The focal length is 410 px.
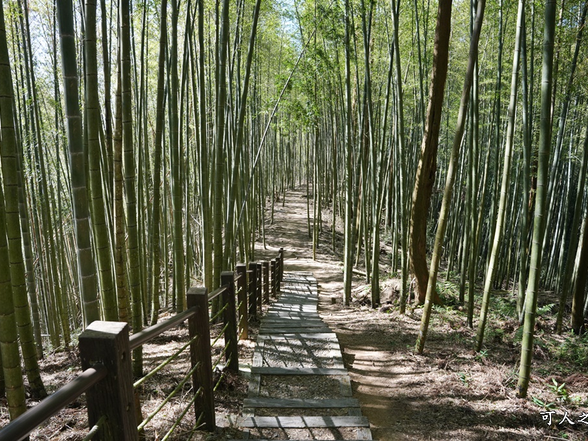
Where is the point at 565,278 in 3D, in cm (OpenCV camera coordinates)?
(316, 68, 471)

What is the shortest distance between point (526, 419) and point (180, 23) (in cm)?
664

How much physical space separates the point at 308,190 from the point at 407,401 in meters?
9.87

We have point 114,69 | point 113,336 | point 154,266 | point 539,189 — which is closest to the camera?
point 113,336

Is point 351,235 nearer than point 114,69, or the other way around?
point 351,235

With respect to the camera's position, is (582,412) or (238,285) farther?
(238,285)

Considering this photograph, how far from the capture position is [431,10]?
796 cm

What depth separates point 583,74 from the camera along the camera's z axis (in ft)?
12.5

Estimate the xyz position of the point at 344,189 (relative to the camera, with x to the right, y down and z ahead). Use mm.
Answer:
(1453, -901, 11696)

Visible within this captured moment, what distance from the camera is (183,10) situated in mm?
6040

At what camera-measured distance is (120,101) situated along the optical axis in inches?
104

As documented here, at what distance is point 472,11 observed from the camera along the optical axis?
377 centimetres

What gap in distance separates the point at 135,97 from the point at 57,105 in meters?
0.97

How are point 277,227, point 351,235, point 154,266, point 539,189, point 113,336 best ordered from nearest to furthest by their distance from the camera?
point 113,336, point 539,189, point 154,266, point 351,235, point 277,227

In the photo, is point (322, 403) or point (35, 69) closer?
point (322, 403)

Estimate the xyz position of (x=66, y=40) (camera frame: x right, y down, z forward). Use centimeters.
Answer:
(-82, -65, 148)

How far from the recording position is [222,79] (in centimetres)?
294

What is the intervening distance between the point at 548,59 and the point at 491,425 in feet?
6.76

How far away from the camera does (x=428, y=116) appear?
4.36 metres

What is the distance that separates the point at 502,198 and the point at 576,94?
443 cm

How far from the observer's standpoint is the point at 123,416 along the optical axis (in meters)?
1.11

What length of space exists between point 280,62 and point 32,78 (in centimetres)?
882

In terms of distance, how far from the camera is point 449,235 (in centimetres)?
1049
